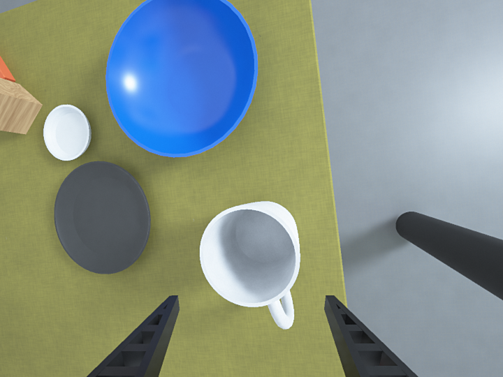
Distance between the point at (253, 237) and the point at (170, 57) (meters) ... 0.211
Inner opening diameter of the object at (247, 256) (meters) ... 0.069
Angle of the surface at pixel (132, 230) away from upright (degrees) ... 90
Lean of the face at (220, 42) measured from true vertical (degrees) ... 52
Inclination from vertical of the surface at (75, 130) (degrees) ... 90
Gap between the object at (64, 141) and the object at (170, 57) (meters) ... 0.064
